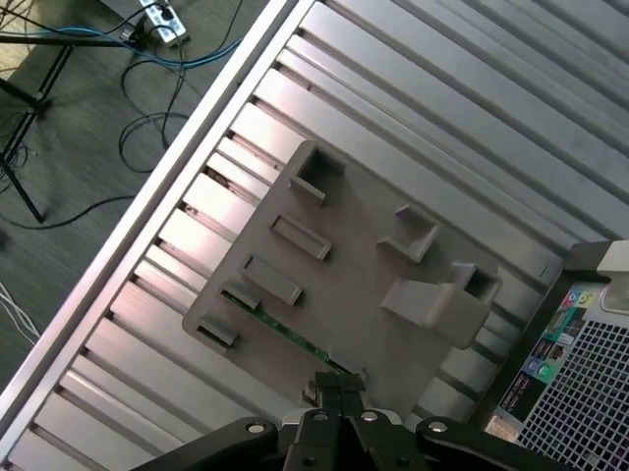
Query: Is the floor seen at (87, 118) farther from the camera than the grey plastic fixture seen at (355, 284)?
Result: yes
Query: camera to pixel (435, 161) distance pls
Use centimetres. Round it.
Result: approximately 37 centimetres
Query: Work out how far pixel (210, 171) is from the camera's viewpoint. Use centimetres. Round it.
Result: approximately 36 centimetres
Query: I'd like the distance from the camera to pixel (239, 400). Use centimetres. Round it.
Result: approximately 35 centimetres
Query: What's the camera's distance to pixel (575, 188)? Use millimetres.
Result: approximately 368 millimetres
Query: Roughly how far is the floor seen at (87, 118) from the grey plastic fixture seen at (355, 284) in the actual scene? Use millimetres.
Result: approximately 1178 millimetres
